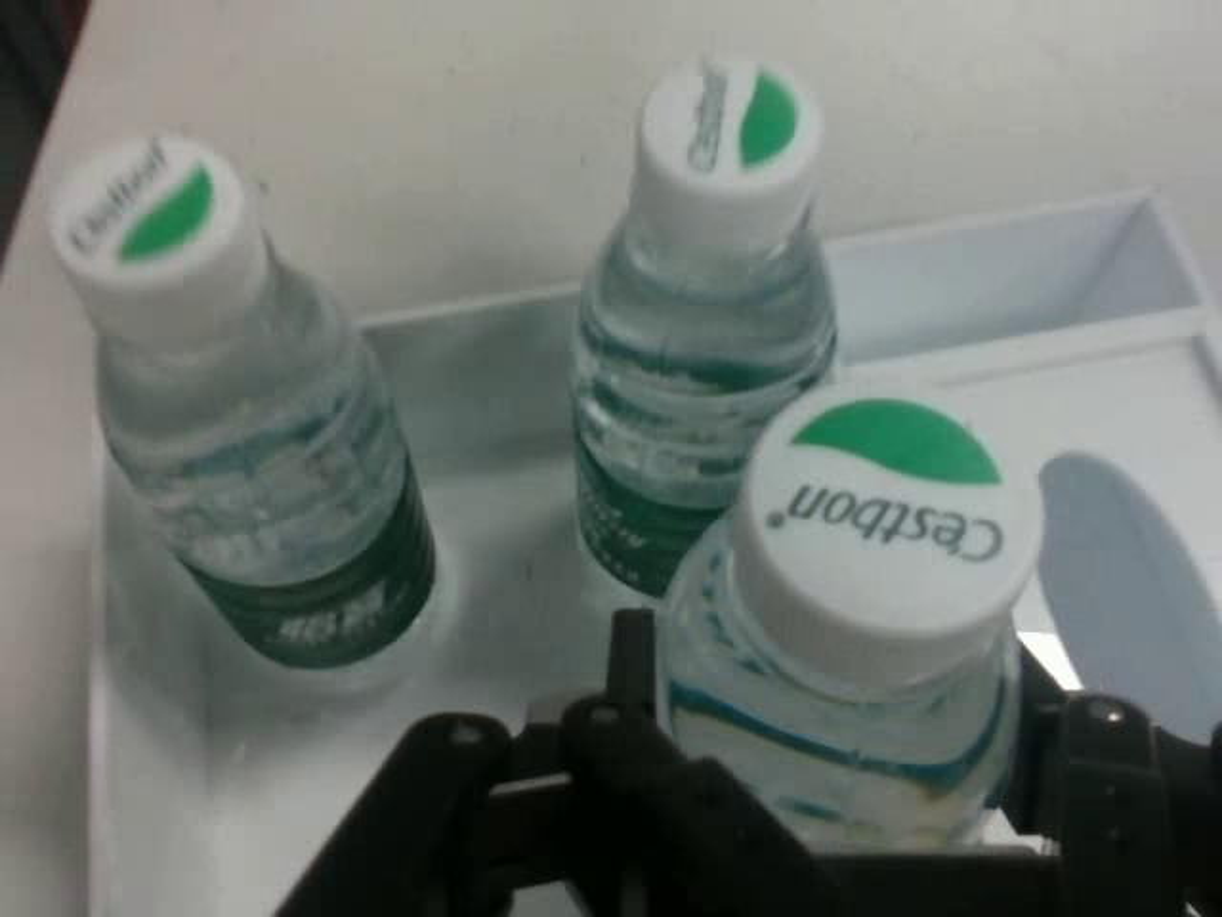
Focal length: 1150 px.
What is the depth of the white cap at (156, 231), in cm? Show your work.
True size ≈ 3.4 cm
Endpoints: (112, 148), (210, 334)
Size in pixels = √((210 - 112)² + (334 - 148)²) = 210 px
Depth = focal length · true size / size in pixels = 1150 · 3.4 / 210 = 18.6 cm
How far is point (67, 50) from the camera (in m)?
0.779
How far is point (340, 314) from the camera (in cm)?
24.0
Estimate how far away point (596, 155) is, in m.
0.450
